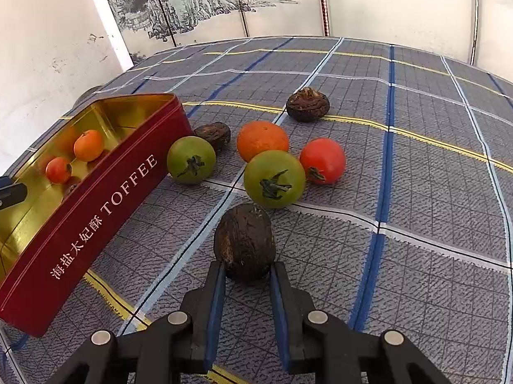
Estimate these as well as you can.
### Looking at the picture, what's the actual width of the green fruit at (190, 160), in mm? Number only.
36

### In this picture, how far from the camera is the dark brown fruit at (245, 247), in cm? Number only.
11.1

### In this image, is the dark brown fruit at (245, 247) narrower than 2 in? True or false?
true

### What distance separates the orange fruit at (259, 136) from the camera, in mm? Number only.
173

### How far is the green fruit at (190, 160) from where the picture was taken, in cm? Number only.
17.2

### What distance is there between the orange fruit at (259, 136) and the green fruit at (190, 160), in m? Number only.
0.051

